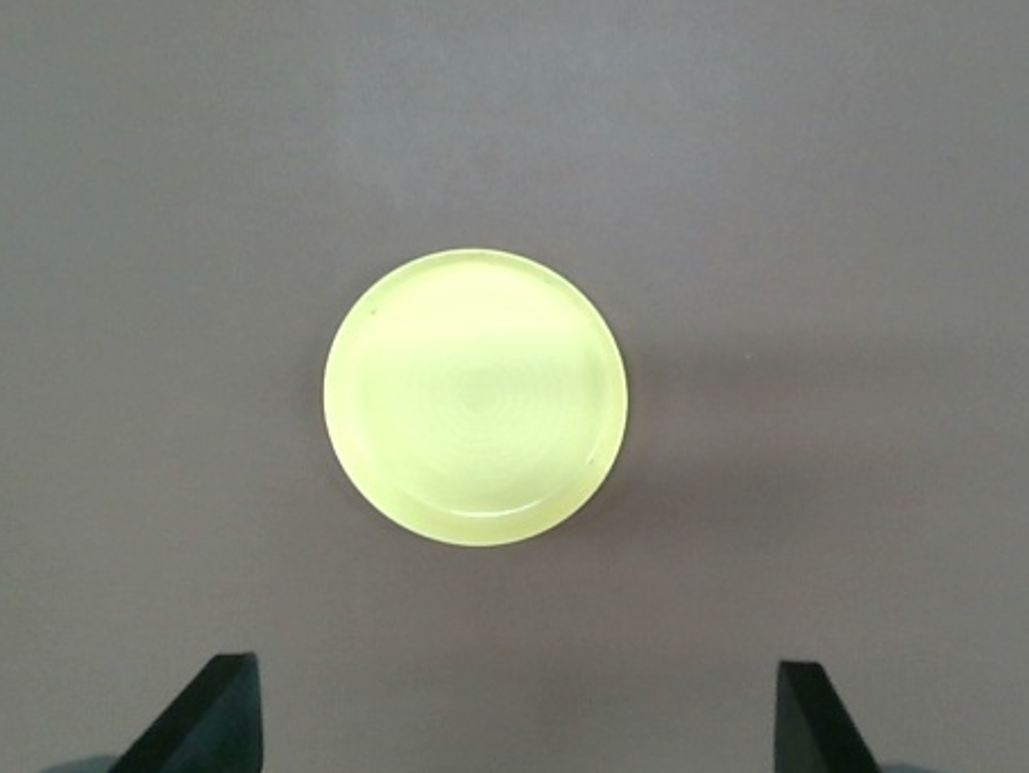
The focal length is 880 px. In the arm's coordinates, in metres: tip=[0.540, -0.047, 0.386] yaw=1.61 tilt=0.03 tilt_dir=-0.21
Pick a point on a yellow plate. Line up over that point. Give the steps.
Yellow plate: at (477, 393)
Spot straight below the gripper: (564, 365)
Gap right in the image ≈ -0.055 m
Gap up in the image ≈ -0.018 m
Image right, in the arm's axes = (cos(yaw), sin(yaw)) = (cos(1.61), sin(1.61)) = (-0.039, 0.999)
Image up, in the arm's axes = (-sin(yaw), cos(yaw)) = (-0.999, -0.039)
Move = gap right · image right + gap up · image up = -0.055 · (-0.039, 0.999) + (-0.018) · (-0.999, -0.039) = (0.020, -0.054) m
Target = tip + move = (0.540, -0.047) + (0.020, -0.054) = (0.560, -0.101) m
Length of the move = √(0.020² + (-0.054)²) = 0.058 m
Lined up to begin with (within 0.02 m)? 0.058 ≥ 0.02, so no
